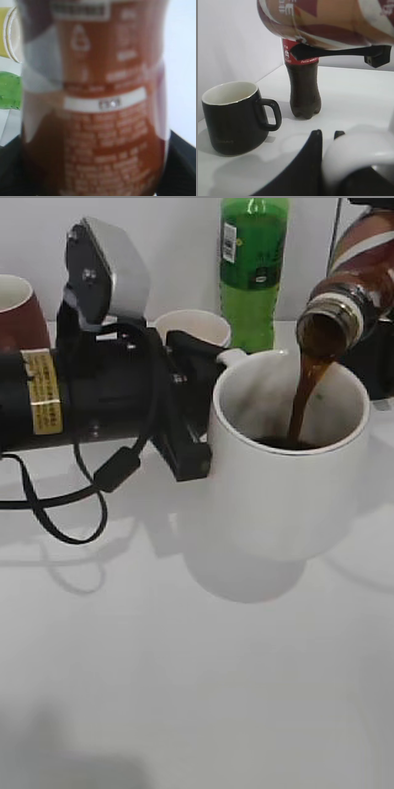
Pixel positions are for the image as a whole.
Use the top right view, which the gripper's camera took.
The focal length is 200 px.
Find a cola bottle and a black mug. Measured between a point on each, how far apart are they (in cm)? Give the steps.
Cola bottle: at (303, 81), depth ≈ 35.6 cm
Black mug: at (231, 118), depth ≈ 28.3 cm
Offset across the image ≈ 10.8 cm
Depth offset = 35.6 − 28.3 = 7.3 cm
Total distance = √(offset across the image² + depth offset²) = √(10.8² + 7.3²) = 13.0 cm
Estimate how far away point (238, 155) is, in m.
0.306
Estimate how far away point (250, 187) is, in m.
0.254
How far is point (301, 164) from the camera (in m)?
0.081
